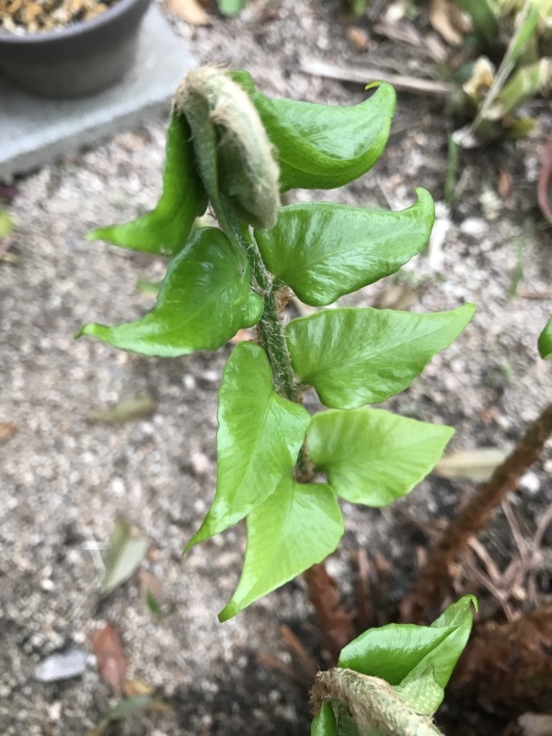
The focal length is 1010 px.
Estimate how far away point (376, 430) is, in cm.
38.1
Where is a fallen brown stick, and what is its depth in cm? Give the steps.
Location: (375, 75)
Edges: (300, 64), (451, 90)
Apparent span = sqrt((451 - 300)^2 + (90 - 64)^2) = 153 px
True span ≈ 10.0 cm
Depth = focal length * true span / apparent span = 1010 * 10.0 / 153 = 66.0 cm
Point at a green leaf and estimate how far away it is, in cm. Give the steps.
Location: (250, 440)
Edges: (235, 523), (263, 350)
Apparent span = sqrt((263 - 235)^2 + (523 - 350)^2) = 175 px
True span ≈ 5.3 cm
Depth = focal length * true span / apparent span = 1010 * 5.3 / 175 = 30.6 cm
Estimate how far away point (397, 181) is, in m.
0.623
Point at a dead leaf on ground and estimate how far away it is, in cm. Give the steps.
Location: (122, 555)
Edges: (105, 594), (132, 526)
Apparent span = sqrt((132 - 105)^2 + (594 - 526)^2) = 73 px
True span ≈ 3.7 cm
Depth = focal length * true span / apparent span = 1010 * 3.7 / 73 = 51.2 cm
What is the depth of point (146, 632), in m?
0.492
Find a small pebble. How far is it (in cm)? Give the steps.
Location: (62, 666)
Edges: (34, 675), (87, 657)
Apparent span = sqrt((87 - 34)^2 + (675 - 657)^2) = 56 px
True span ≈ 2.7 cm
Depth = focal length * true span / apparent span = 1010 * 2.7 / 56 = 48.7 cm
